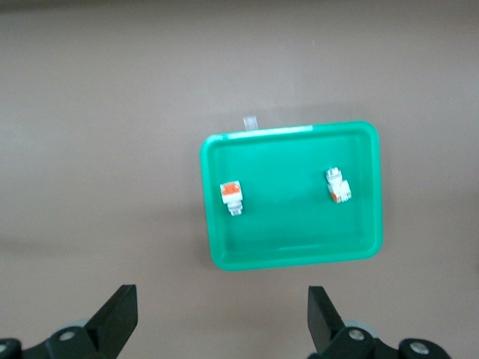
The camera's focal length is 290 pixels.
What distance lies between the green tray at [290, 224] and the tips of the gripper? Answer in a sentence.
Answer: I estimate 43.3 cm.
